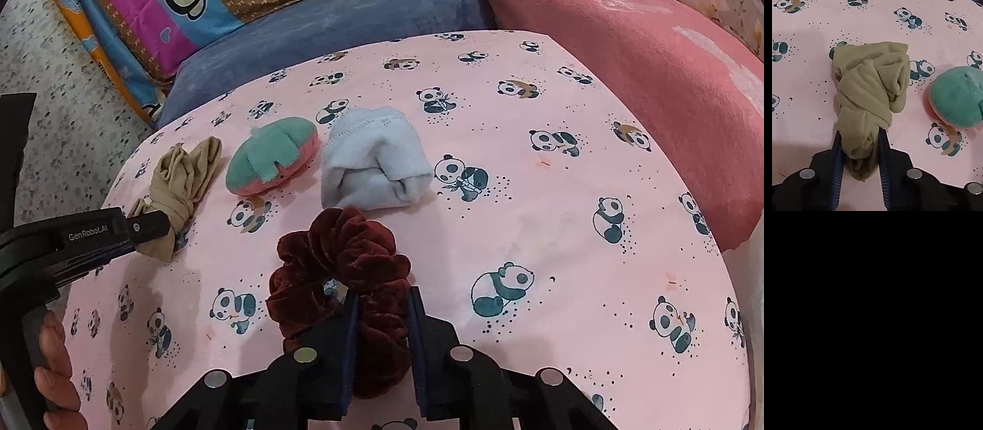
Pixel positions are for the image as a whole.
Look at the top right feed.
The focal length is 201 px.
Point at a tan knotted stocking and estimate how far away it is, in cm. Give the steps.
Pixel: (873, 94)
Endpoints: (837, 112), (902, 109)
Size in the image = √((902 - 837)² + (112 - 109)²) = 65 px
True size ≈ 4.5 cm
Distance from the camera = focal length × true size / size in the image = 201 × 4.5 / 65 = 13.9 cm
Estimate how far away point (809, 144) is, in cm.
14.3
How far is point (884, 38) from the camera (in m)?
0.205
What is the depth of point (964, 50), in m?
0.216
